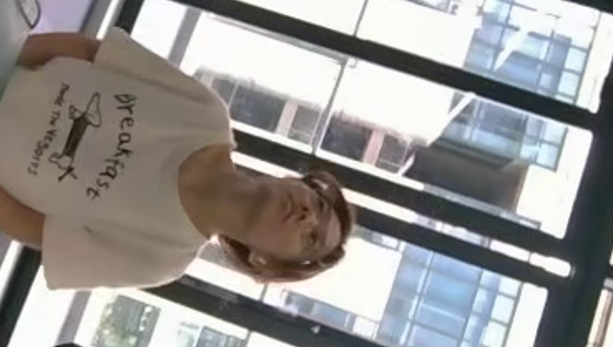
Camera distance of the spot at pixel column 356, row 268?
Roughly 262 cm.
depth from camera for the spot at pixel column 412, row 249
Roughly 265 cm.
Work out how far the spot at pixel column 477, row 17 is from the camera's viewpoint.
Roughly 294 cm.
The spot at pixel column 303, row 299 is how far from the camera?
Roughly 258 cm.
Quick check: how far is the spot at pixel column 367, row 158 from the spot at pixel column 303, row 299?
Roughly 60 cm.
